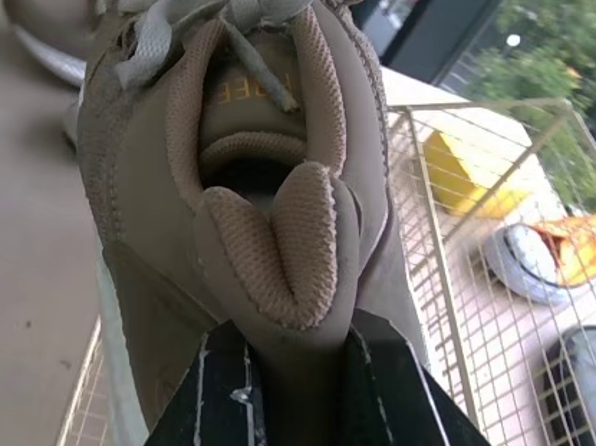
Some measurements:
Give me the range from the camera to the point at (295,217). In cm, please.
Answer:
7.8
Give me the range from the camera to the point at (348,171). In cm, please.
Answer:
9.9
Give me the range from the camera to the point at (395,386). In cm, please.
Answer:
6.6
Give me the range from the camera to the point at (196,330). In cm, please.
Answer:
9.1
